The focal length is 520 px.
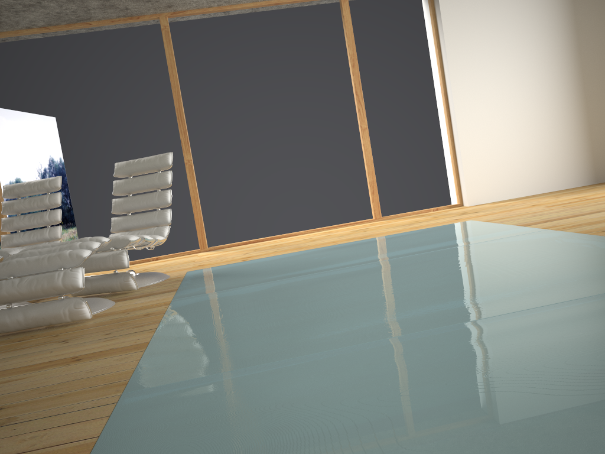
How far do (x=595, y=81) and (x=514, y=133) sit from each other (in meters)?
1.12

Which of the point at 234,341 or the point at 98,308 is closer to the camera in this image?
the point at 234,341

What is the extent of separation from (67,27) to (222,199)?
2.26 m

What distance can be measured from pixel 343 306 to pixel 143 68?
394 cm

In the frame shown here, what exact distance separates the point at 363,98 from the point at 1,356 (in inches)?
166

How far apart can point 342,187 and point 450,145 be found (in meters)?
1.30

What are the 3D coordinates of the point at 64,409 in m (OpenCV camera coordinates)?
(-0.73, 0.61, 1.60)

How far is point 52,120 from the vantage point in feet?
17.0

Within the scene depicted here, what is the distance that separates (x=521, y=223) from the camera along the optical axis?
12.7ft

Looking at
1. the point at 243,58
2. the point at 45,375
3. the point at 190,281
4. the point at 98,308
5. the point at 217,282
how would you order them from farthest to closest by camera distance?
the point at 243,58, the point at 190,281, the point at 217,282, the point at 98,308, the point at 45,375

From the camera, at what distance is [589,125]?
5812 mm

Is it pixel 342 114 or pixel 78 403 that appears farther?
pixel 342 114

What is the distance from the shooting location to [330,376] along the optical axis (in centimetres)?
152

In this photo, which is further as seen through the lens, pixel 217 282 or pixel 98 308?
pixel 217 282

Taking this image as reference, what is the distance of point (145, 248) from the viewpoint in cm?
535

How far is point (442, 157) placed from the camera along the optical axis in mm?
5748

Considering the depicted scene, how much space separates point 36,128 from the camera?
5166 millimetres

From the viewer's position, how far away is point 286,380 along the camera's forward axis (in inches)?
60.7

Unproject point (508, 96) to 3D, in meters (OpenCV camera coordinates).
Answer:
(2.23, -1.25, 5.67)

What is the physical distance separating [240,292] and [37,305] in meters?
1.09

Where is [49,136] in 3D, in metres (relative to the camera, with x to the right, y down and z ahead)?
(-2.50, -0.74, 5.19)

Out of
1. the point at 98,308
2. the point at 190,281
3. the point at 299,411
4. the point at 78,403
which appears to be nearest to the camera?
the point at 299,411

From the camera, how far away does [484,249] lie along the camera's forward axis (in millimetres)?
3081
